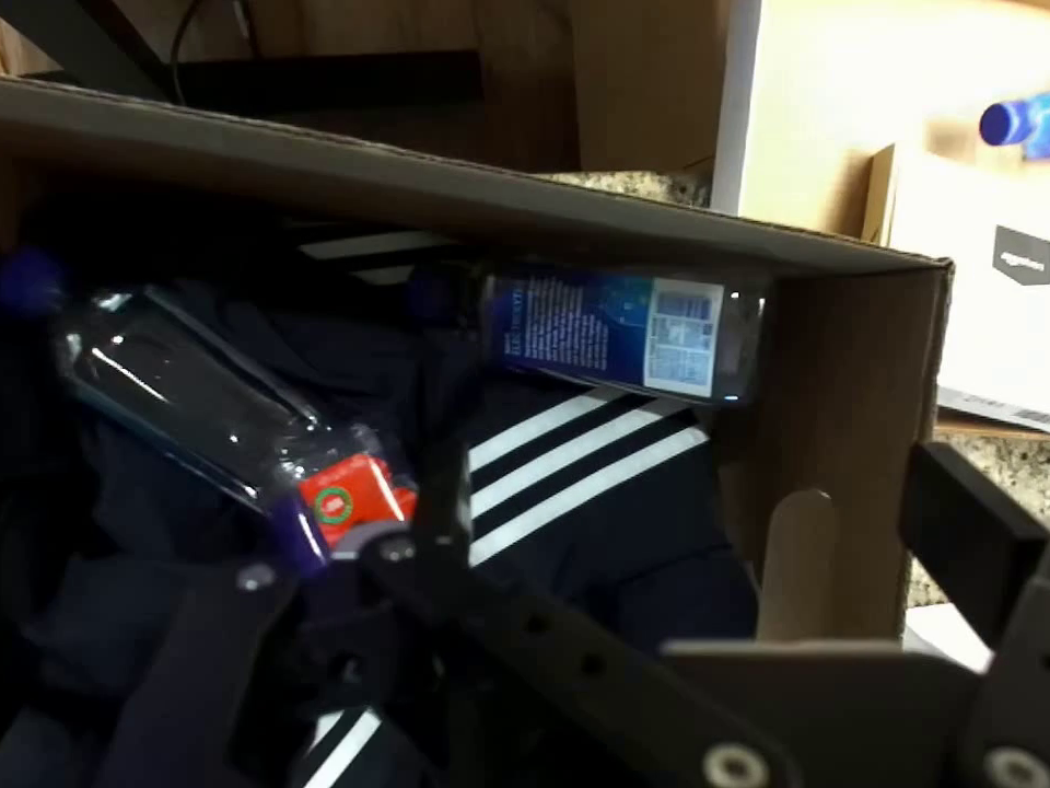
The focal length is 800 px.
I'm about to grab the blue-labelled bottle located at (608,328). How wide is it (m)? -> About 0.052m.
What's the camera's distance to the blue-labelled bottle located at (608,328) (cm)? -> About 36.6cm.
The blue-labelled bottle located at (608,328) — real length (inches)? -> About 6.7in.
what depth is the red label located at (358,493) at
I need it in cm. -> About 35.5cm.
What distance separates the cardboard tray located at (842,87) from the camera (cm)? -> About 56.3cm.
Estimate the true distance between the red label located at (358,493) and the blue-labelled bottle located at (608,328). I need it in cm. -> About 13.4cm.
